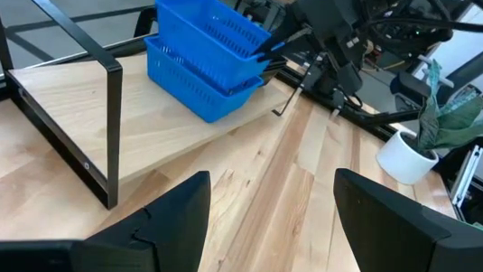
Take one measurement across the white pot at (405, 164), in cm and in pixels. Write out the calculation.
True size ~ 10.1 cm
Edges: (387, 142), (425, 175)
Size in the image = sqrt((425 - 387)**2 + (175 - 142)**2) = 50 px
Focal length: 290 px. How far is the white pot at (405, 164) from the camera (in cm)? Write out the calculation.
Depth = focal length * true size / size in the image = 290 * 10.1 / 50 = 58.6 cm
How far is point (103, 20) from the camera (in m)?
2.272
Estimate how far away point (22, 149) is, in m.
0.315
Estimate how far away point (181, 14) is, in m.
0.424
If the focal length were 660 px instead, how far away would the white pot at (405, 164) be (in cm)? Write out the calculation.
Depth = focal length * true size / size in the image = 660 * 10.1 / 50 = 133.3 cm
